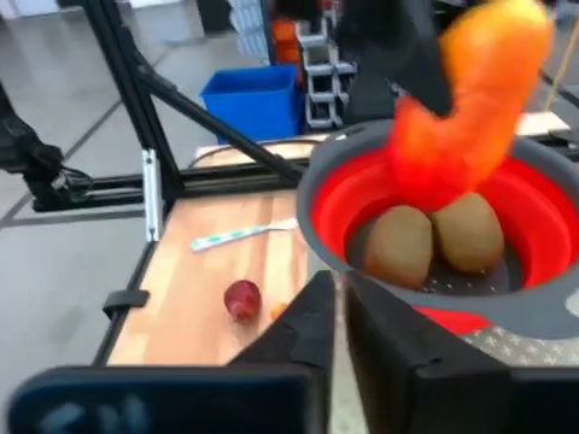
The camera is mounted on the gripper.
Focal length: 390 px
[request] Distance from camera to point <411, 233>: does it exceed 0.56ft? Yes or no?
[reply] Yes
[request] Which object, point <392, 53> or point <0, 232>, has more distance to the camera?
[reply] Point <0, 232>
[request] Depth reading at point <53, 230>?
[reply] About 7.1ft
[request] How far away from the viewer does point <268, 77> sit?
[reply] About 8.0ft
